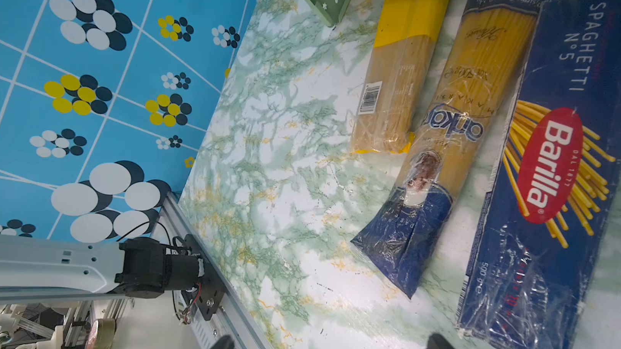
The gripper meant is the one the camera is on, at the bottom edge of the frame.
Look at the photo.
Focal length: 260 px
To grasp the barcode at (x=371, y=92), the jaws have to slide right.
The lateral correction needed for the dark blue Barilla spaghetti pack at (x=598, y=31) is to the right.
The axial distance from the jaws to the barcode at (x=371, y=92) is 0.27 m.
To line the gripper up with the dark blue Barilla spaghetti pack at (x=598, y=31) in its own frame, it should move 0.20 m right and 0.11 m up.
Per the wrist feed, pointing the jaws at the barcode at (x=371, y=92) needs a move up.
